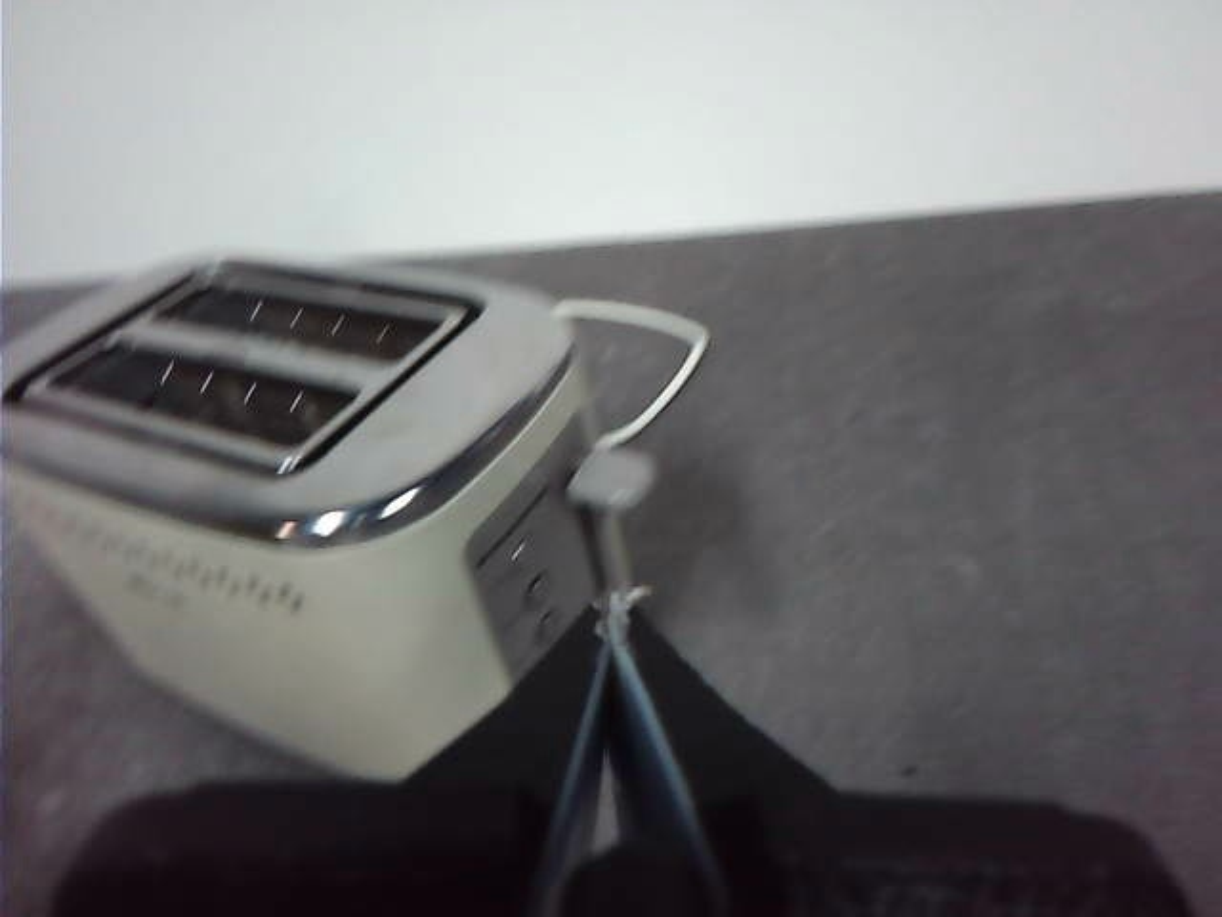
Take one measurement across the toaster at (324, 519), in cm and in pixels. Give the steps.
Actual size ≈ 21.0 cm
Endpoints: (284, 746), (369, 269)
Size in the image = √((369 − 284)² + (746 − 269)²) = 485 px
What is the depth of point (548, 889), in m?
0.08
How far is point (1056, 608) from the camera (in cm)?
41.5
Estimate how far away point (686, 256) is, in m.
0.75
